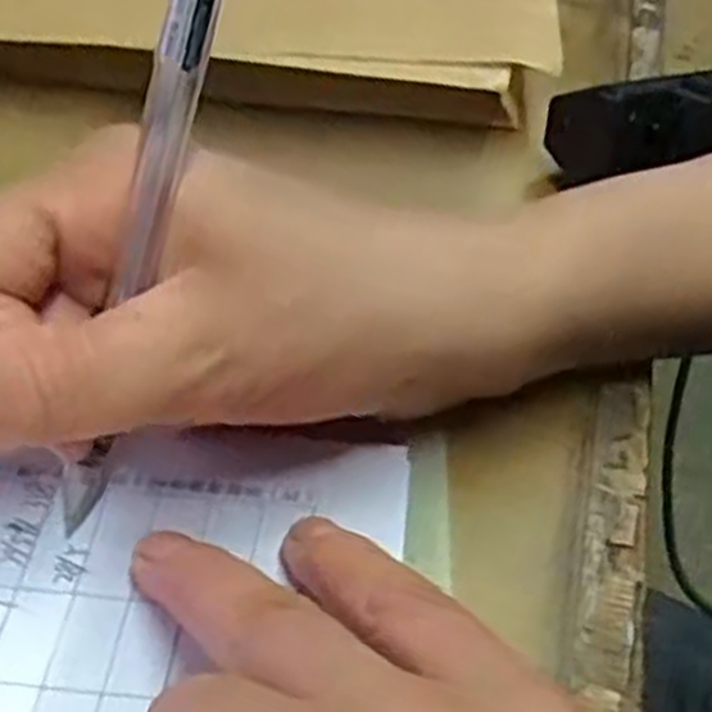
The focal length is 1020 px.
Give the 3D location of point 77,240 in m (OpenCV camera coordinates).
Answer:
(-0.054, -0.022, 0.203)

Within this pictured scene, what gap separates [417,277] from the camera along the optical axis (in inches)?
8.35

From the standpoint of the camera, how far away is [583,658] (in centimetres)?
21.4

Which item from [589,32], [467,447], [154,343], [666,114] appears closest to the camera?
[154,343]

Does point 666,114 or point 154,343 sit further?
point 666,114

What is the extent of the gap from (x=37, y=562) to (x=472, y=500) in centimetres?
9.7

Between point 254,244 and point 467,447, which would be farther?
point 467,447

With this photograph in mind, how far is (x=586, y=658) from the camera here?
0.702ft

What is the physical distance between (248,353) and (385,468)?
5.5 centimetres

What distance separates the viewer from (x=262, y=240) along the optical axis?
0.677 feet

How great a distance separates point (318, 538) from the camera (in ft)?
0.691

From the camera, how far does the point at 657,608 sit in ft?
1.681

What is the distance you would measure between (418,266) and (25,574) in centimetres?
10.5

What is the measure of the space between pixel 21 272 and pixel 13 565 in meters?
0.063

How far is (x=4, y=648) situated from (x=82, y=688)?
1.9 centimetres

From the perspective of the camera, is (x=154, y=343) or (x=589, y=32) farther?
(x=589, y=32)

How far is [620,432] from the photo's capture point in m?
0.263

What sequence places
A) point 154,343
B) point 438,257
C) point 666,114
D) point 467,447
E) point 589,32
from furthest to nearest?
1. point 589,32
2. point 666,114
3. point 467,447
4. point 438,257
5. point 154,343

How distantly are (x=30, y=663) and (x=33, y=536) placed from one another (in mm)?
31

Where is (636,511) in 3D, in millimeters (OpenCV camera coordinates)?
(69, 38, 247)

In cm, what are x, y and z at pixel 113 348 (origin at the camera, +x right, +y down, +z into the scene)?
(-4.5, -0.1, 19.3)

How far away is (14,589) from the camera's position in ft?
0.699

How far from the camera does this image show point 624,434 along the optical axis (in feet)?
0.864
